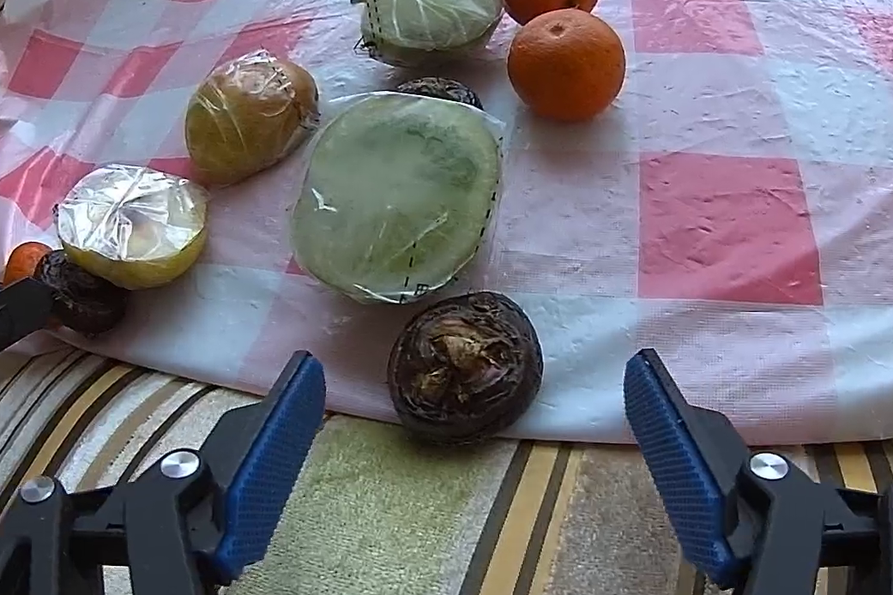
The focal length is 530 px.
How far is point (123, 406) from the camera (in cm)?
14.3
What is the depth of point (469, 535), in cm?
10.3
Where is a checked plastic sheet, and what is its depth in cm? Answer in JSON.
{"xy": [864, 187], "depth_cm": 14.4}
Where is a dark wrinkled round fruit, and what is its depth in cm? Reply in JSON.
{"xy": [463, 372], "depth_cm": 11.9}
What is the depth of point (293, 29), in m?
0.27
